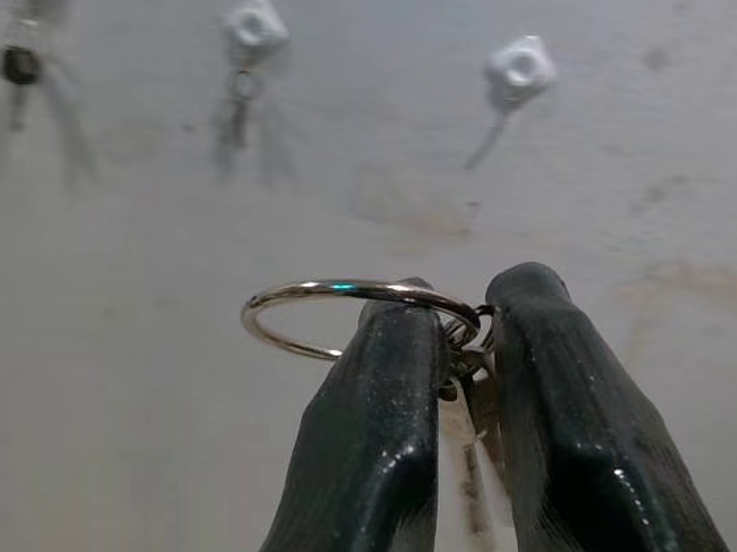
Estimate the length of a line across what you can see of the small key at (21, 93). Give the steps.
Actual span ≈ 7.7 cm
Opposite edges: (21, 46), (21, 128)
Span in the image = 128 − 46 = 82 px
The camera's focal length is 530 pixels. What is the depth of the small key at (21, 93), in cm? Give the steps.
Depth = focal length × actual span / span in the image = 530 × 7.7 / 82 = 49.8 cm
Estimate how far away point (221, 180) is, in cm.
51.0
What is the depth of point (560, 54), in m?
0.435
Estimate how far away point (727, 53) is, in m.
0.416
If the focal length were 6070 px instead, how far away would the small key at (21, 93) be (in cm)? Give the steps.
Depth = focal length × actual span / span in the image = 6070 × 7.7 / 82 = 570.0 cm
